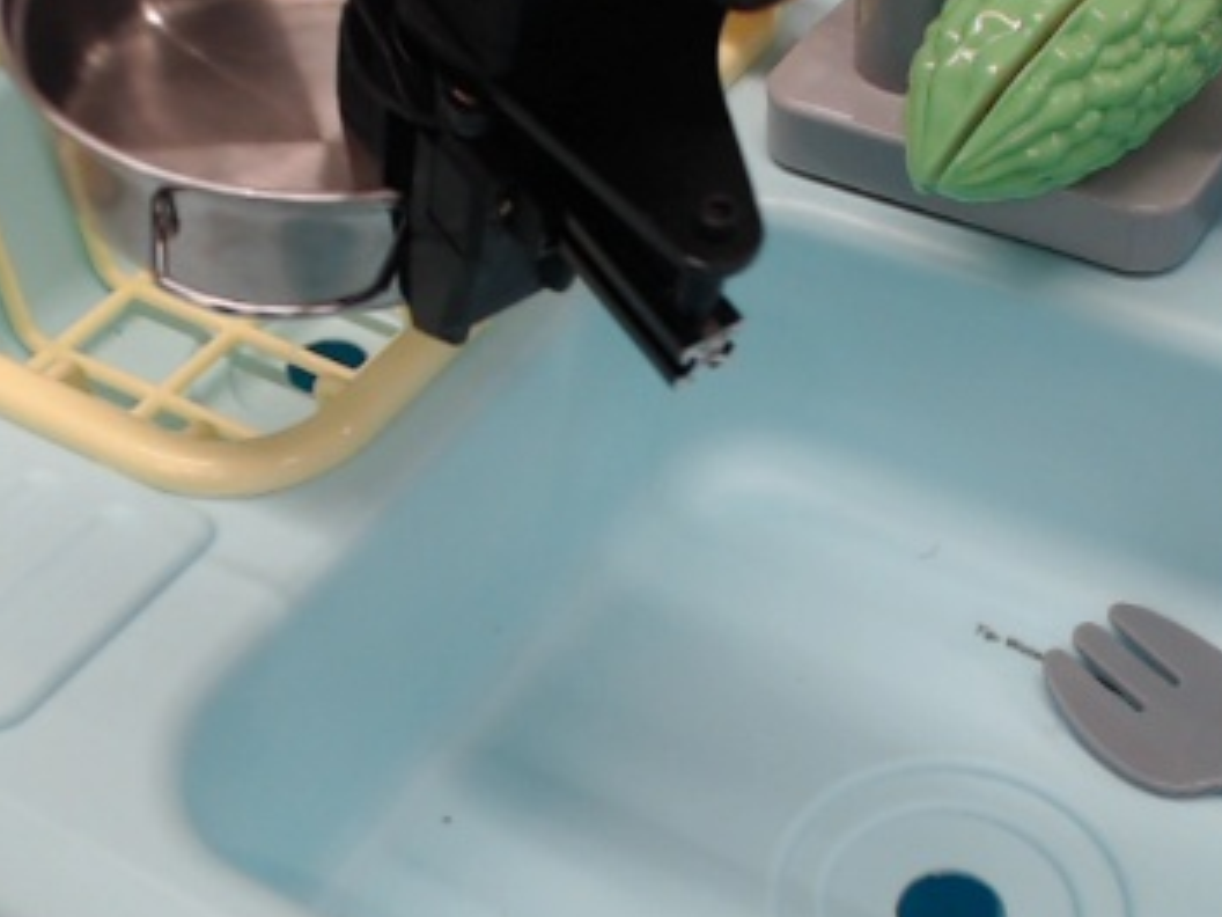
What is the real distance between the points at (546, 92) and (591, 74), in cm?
0.7
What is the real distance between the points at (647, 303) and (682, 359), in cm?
0.8
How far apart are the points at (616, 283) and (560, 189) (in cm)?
1.5
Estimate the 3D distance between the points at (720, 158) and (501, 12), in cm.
3.2
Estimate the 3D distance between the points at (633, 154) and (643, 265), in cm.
1.9
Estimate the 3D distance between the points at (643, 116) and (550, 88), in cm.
1.2
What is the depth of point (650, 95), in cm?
26.6
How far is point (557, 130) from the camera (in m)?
0.261
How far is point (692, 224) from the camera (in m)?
0.257
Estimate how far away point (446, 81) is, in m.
0.291
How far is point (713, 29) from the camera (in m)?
0.273
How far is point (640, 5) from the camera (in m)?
0.271
